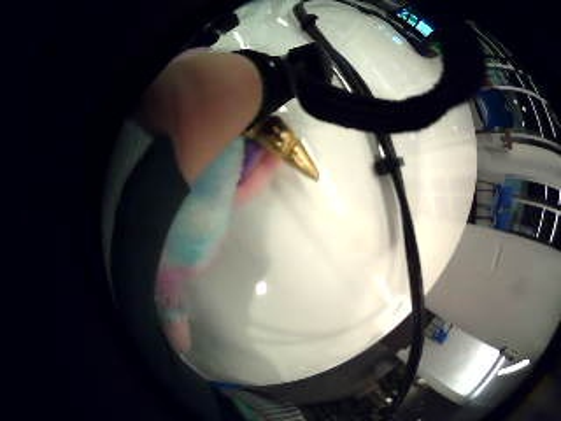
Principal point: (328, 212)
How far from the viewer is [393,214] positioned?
0.101m

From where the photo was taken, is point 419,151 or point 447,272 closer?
point 419,151

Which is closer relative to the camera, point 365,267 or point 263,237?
point 263,237

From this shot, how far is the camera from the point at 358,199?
90 mm

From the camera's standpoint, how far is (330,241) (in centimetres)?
8.9

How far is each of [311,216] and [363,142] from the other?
5.7cm

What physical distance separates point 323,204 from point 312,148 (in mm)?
33

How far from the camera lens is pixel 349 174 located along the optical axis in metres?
0.085

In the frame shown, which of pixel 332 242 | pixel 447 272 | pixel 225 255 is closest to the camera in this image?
pixel 225 255

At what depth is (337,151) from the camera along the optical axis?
8.0cm

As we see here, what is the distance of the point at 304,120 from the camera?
0.071 metres

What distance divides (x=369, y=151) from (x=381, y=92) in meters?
0.065

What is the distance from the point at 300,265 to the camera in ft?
0.270

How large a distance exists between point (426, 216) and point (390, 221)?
52mm

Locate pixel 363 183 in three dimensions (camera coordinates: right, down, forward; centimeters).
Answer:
(2.2, -1.9, 8.9)

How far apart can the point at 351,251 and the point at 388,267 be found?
0.138 feet

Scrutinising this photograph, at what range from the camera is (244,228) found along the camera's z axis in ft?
0.219

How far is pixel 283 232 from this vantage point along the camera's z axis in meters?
0.075

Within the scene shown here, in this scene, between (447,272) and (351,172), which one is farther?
(447,272)

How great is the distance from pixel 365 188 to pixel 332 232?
35 mm

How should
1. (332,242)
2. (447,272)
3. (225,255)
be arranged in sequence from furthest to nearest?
(447,272)
(332,242)
(225,255)

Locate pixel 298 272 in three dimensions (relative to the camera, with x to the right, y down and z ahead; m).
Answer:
(-0.018, 0.037, 0.082)

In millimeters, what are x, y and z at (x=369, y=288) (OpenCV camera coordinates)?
(34, 64, 107)
